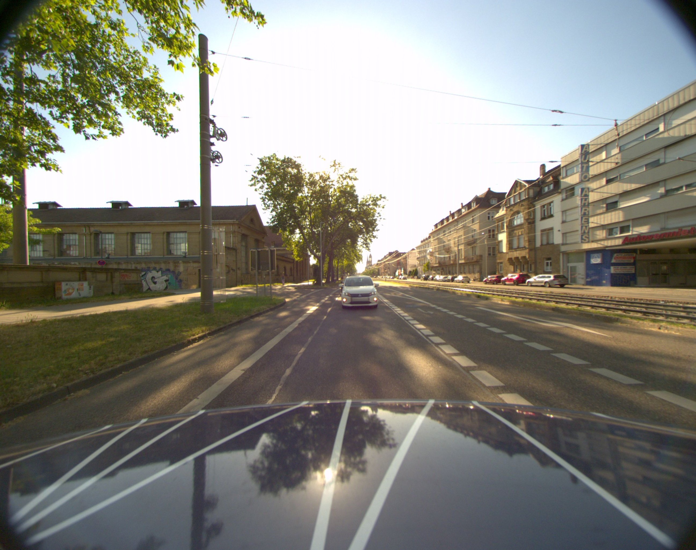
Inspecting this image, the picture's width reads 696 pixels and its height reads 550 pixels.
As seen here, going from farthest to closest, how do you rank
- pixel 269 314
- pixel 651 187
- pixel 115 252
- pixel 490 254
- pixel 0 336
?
pixel 490 254 > pixel 115 252 > pixel 651 187 > pixel 269 314 > pixel 0 336

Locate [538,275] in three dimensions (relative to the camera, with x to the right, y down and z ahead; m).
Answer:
(27.04, -0.32, 34.99)

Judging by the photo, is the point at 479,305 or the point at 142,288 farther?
the point at 142,288

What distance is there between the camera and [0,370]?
408cm

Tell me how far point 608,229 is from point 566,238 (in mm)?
4790

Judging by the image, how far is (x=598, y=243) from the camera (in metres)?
26.2

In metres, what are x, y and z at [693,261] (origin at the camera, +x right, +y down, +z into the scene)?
(35.22, -1.64, 24.98)

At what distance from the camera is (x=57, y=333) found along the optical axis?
6.39 metres

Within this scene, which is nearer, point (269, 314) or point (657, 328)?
point (657, 328)

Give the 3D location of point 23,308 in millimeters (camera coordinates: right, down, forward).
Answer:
(-13042, 1218, 9777)

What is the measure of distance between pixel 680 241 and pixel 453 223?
4647 centimetres

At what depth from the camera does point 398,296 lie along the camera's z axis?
17353 mm

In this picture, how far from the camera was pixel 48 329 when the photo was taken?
6.66 metres

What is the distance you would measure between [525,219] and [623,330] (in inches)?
1432

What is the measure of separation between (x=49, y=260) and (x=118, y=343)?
37.7 meters

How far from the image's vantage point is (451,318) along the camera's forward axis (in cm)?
876

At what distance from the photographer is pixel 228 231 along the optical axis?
29.5 meters

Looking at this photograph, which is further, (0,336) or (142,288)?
(142,288)

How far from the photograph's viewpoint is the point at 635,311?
1018 cm

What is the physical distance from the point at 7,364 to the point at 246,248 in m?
30.8

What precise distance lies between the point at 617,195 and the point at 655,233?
17.9 ft

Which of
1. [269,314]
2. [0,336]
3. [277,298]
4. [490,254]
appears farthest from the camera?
[490,254]

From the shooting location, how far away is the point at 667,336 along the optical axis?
17.9 ft
